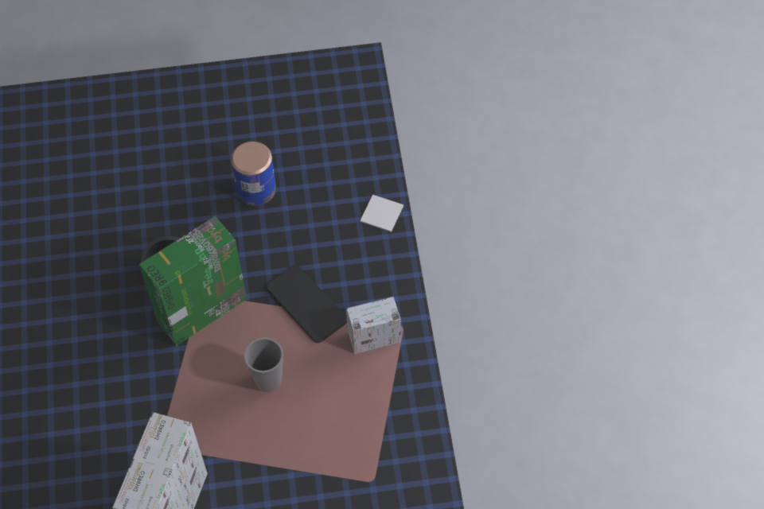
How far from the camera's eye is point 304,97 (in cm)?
273.0

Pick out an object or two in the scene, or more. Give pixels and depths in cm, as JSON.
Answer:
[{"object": "tile", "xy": [381, 213], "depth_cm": 258.4}, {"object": "box", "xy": [194, 280], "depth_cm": 232.9}]

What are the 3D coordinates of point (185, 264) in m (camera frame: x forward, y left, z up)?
(2.297, 0.325, -0.016)

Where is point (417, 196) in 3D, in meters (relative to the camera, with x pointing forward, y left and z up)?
(3.349, -0.085, 0.139)

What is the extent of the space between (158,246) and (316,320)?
0.321 meters

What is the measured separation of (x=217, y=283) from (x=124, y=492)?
17.39 inches

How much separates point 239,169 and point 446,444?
62.1cm

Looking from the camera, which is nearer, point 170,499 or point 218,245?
point 170,499

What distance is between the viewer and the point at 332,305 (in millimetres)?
2480

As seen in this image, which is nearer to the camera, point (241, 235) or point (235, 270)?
point (235, 270)

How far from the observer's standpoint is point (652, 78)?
11.567 feet

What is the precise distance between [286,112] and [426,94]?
0.861 meters

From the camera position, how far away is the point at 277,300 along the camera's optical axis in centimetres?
248.8

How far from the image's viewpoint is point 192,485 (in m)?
2.252

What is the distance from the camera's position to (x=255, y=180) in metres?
2.527

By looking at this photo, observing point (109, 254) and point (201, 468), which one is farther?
point (109, 254)

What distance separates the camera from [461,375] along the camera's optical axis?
3.103 m

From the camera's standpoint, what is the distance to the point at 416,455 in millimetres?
2340
